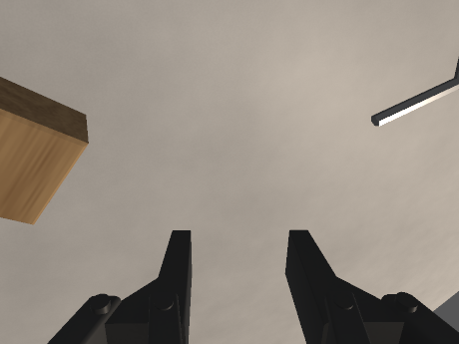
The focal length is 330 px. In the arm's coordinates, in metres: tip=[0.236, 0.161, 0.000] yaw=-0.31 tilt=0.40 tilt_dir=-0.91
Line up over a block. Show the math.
Block: at (4, 152)
Going straight down, the gripper lands at: (173, 124)
Offset right in the picture ≈ -0.073 m
Offset up in the picture ≈ 0.020 m (measured in the arm's xy plane; from this camera angle, the point appears below the landing spot)
Picture right, in the arm's axes = (cos(yaw), sin(yaw)) = (cos(-0.31), sin(-0.31)) = (0.952, -0.305)
Picture up, in the arm's axes = (-sin(yaw), cos(yaw)) = (0.305, 0.952)
Move = offset right × picture right + offset up × picture up = -0.073 × (0.952, -0.305) + 0.020 × (0.305, 0.952) = (-0.063, 0.041) m
Goal = tip + move = (0.236, 0.161) + (-0.063, 0.041) = (0.173, 0.202) m
Distance to move = √((-0.063)² + 0.041²) = 0.075 m
Lined up before the move (within 0.02 m)? 0.075 ≥ 0.02, so no
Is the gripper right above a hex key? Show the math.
Hex key: at (432, 92)
Going straight down, the gripper lands at: (173, 124)
Offset right in the picture ≈ 0.186 m
Offset up in the picture ≈ -0.010 m (measured in the arm's xy plane; from this camera angle, the point appears above the landing spot)
Picture right, in the arm's axes = (cos(yaw), sin(yaw)) = (cos(-0.31), sin(-0.31)) = (0.952, -0.305)
Picture up, in the arm's axes = (-sin(yaw), cos(yaw)) = (0.305, 0.952)
Move = offset right × picture right + offset up × picture up = 0.186 × (0.952, -0.305) + (-0.010) × (0.305, 0.952) = (0.174, -0.066) m
Goal = tip + move = (0.236, 0.161) + (0.174, -0.066) = (0.410, 0.095) m
Distance to move = √(0.174² + (-0.066)²) = 0.186 m
Lined up (within 0.02 m)? 0.186 ≥ 0.02, so no
